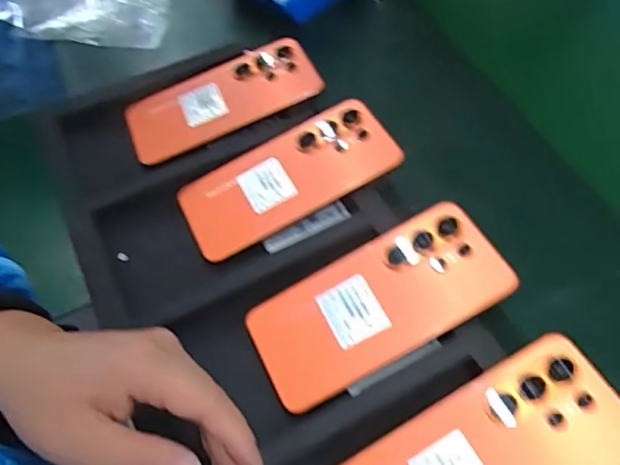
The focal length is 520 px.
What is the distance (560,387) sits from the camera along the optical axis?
29.9cm

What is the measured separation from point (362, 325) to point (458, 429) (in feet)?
0.274

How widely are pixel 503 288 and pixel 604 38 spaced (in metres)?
1.035

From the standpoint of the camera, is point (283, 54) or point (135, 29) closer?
point (283, 54)

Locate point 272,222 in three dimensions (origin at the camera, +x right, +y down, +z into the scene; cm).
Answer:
(-2.9, -0.8, 40.0)

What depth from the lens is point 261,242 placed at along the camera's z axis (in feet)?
1.291

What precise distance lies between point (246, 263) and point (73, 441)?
0.587 ft

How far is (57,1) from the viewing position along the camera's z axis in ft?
2.023

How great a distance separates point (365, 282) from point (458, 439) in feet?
0.365

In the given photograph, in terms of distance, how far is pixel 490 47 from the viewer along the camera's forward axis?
1163mm

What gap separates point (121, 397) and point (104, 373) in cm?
1.3

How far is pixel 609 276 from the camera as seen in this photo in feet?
1.266

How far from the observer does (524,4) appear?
105.8cm

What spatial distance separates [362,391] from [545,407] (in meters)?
0.105

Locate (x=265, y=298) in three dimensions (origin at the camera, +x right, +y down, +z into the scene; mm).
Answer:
(-31, 46, 365)

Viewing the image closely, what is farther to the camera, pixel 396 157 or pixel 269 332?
pixel 396 157

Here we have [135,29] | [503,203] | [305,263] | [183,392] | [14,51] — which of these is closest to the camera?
[183,392]

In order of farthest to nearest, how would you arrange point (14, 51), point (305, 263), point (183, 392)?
point (14, 51) → point (305, 263) → point (183, 392)

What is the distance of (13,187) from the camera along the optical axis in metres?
0.671

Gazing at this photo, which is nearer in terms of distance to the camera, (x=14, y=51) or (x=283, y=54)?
(x=283, y=54)

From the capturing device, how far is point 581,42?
1135 mm

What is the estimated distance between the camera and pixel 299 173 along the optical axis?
41.5 cm

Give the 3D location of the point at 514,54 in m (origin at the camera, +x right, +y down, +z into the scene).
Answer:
(0.463, -0.405, 1.184)
